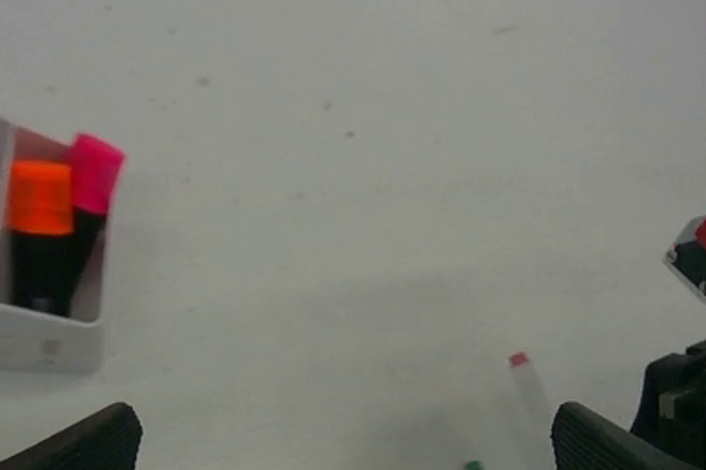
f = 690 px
- max dimension of the red cap at column 93, row 160: 0.034 metres
- the red cap at column 93, row 160 depth: 0.334 metres
